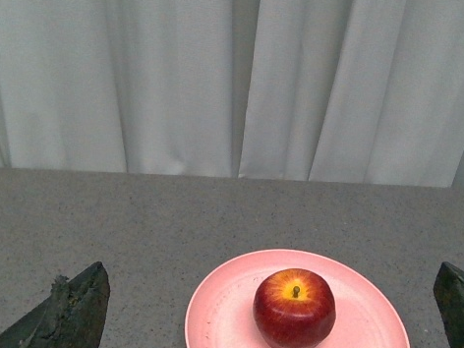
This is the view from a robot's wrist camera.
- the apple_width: 7.8 centimetres.
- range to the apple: 36.0 centimetres.
